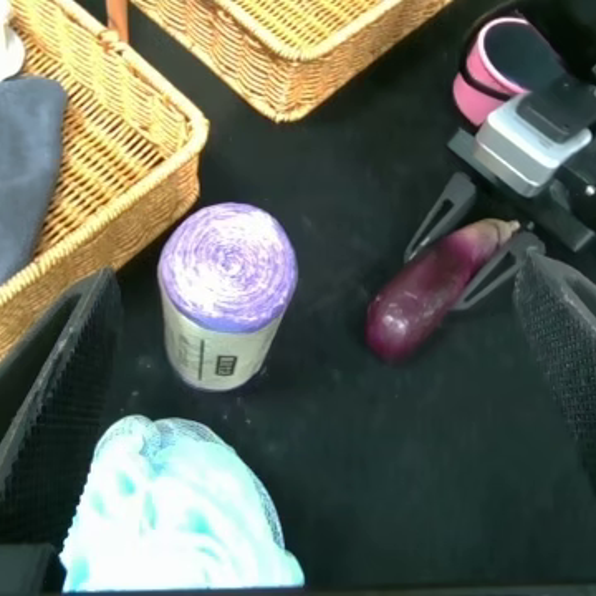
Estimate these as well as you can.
Estimate the roll @ (227, 257)'s real width, not how big it looks in the image. I'd say 5.9cm.
the depth at the roll @ (227, 257)? It's about 24.2cm away.
